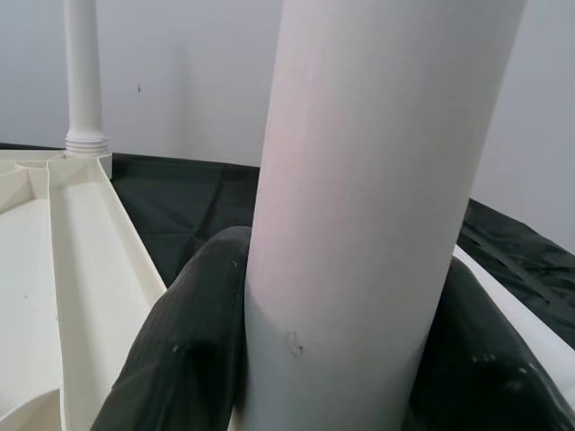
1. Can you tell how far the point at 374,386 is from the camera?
~5.9 cm
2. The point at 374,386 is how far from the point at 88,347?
~18.8 cm
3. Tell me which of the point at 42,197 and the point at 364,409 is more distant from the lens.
the point at 42,197
